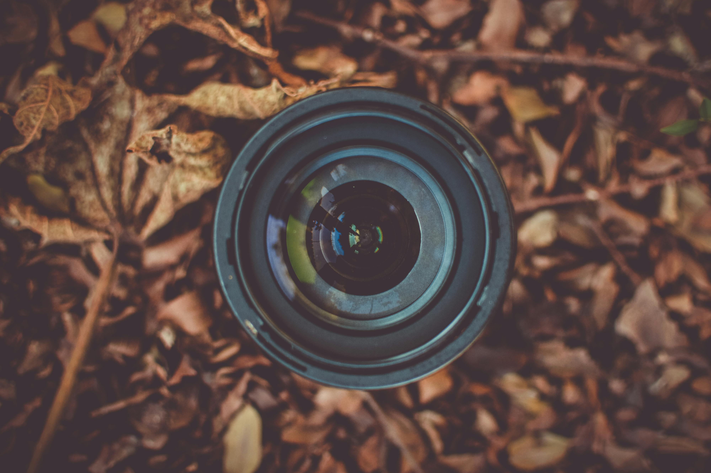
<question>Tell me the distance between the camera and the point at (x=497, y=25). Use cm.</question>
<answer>The distance between the lens and the point at (x=497, y=25) is 15cm.</answer>
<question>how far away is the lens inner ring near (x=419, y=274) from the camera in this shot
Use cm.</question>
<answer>The lens inner ring near (x=419, y=274) has a depth from the camera of 12cm.</answer>
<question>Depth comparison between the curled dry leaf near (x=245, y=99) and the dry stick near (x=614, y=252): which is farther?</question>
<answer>In terms of distance to the camera, between the curled dry leaf near (x=245, y=99) and the dry stick near (x=614, y=252) the larger belongs to the dry stick.</answer>
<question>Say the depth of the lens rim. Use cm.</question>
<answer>From the lens, the lens rim is about 12cm away.</answer>
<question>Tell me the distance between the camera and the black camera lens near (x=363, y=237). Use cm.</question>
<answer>The black camera lens near (x=363, y=237) has a depth from the camera of 12cm.</answer>
